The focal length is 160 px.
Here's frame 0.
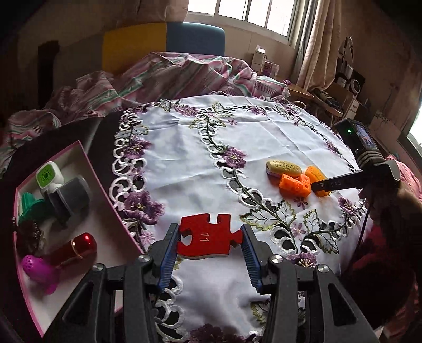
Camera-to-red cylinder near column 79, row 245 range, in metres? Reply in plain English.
From the lens, the red cylinder near column 79, row 245 is about 0.127 m away.
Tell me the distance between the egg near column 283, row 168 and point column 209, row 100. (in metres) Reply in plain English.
Going straight from the egg near column 283, row 168 to point column 209, row 100 covers 0.343 m.
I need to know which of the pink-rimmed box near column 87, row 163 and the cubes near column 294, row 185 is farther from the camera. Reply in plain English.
Depth comparison of the pink-rimmed box near column 87, row 163 and the cubes near column 294, row 185: the farther is the cubes.
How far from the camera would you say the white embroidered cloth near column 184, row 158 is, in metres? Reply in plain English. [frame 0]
Measured from the camera, the white embroidered cloth near column 184, row 158 is 0.284 m away.
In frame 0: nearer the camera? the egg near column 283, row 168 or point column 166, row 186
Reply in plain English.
Of point column 166, row 186 and the egg near column 283, row 168, the one nearer the lens is point column 166, row 186.
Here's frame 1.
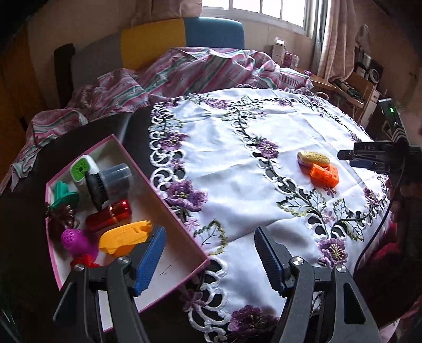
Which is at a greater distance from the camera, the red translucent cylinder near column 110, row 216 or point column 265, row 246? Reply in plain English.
Comparing point column 265, row 246 and the red translucent cylinder near column 110, row 216, the more distant object is the red translucent cylinder near column 110, row 216.
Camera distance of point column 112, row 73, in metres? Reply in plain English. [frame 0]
From where the picture was taken, point column 112, row 73 is about 0.628 m away.
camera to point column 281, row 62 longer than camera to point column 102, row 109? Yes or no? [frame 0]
Yes
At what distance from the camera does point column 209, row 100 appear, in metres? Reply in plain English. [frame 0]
The camera sees point column 209, row 100 at a depth of 0.471 m.
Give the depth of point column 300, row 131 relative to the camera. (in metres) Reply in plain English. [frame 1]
Looking through the camera, point column 300, row 131 is about 0.356 m away.
